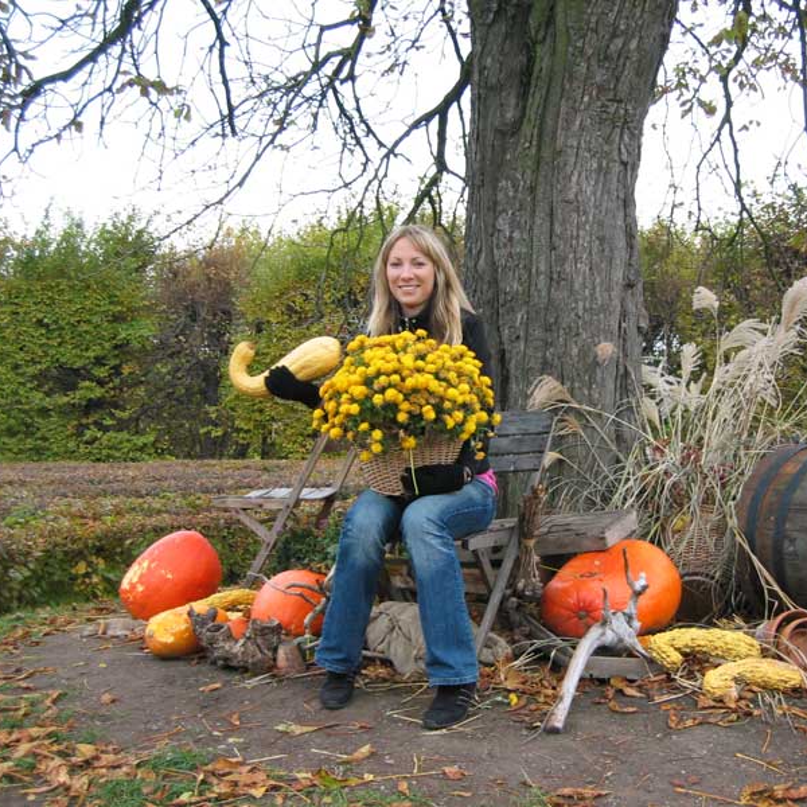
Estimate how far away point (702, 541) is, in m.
4.11
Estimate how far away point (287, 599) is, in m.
3.81
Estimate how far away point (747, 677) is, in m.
3.17
